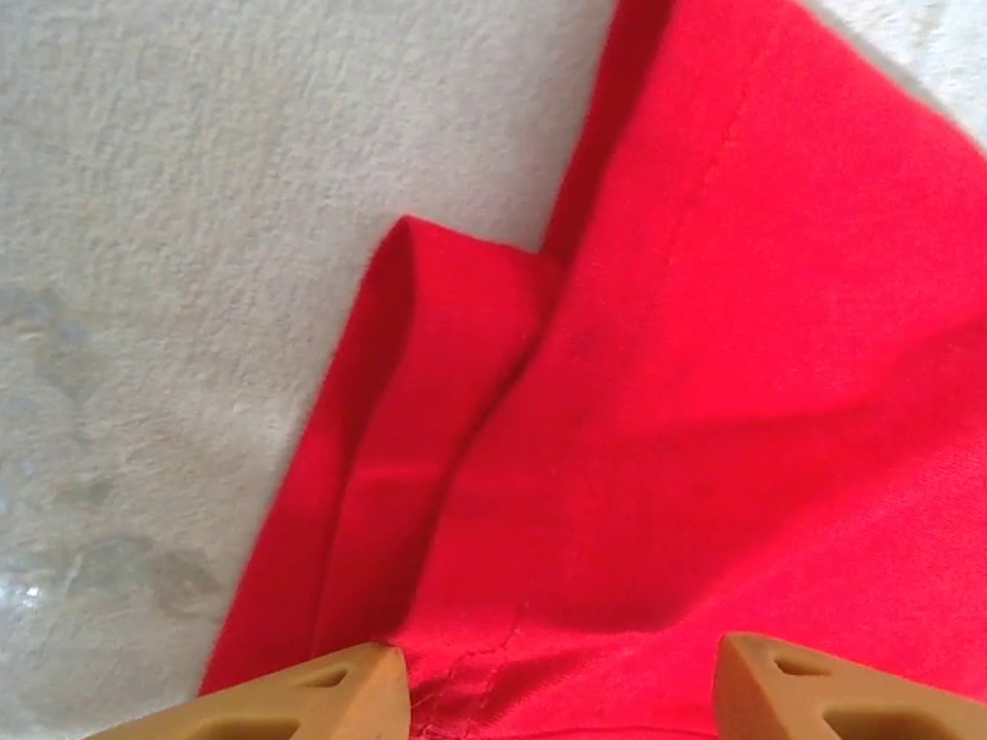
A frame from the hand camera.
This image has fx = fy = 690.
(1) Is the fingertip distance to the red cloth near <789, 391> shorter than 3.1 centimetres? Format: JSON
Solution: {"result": false}
